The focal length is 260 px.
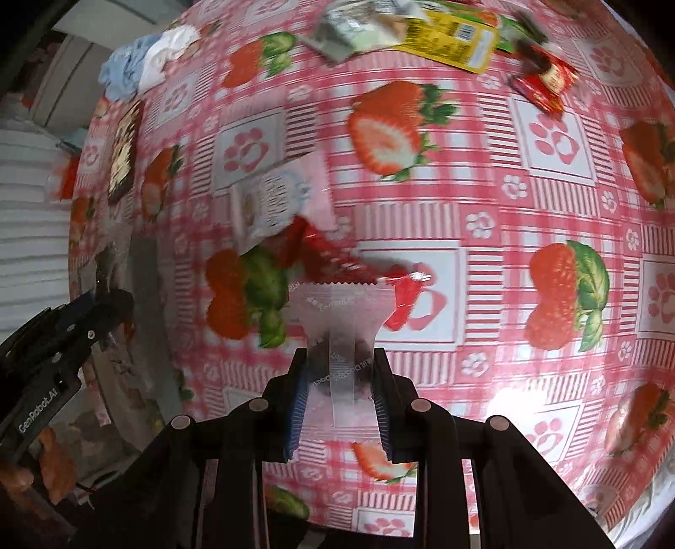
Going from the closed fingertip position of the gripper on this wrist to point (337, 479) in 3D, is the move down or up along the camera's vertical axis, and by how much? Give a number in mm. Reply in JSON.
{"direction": "down", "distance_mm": 150}

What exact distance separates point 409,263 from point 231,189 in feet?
0.531

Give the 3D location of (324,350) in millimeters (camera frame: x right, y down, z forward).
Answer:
(-7, 28, 118)

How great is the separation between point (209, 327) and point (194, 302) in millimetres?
30

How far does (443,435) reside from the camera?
60 millimetres

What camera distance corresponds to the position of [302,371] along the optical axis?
4.13 inches

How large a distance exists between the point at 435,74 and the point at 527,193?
121 mm

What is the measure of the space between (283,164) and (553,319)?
24.3cm

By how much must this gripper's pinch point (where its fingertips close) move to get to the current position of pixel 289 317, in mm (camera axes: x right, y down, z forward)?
(-39, -14, 71)

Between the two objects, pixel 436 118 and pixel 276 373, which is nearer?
pixel 436 118

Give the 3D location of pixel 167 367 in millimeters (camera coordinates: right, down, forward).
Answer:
(-197, 90, 242)

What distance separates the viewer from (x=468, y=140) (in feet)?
0.495

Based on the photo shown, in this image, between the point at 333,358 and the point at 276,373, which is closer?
the point at 333,358

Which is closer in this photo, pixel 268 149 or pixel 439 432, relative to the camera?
pixel 439 432

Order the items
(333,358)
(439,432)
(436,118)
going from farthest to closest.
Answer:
(436,118) → (333,358) → (439,432)

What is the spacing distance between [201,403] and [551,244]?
1.188ft

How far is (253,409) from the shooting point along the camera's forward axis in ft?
0.246

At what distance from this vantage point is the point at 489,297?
6.28 inches

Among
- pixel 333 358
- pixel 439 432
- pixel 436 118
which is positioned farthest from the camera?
pixel 436 118

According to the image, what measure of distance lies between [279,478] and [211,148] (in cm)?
34.9

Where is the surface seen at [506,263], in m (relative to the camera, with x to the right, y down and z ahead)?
(0.116, -0.017, 0.154)

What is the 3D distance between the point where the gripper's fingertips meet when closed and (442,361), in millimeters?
87

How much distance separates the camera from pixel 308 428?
11.4 centimetres

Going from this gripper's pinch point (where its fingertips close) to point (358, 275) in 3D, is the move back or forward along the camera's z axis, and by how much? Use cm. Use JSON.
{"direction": "forward", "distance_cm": 5.2}

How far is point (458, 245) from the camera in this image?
162 mm

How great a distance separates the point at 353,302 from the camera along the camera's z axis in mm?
119

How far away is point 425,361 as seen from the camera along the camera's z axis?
176mm
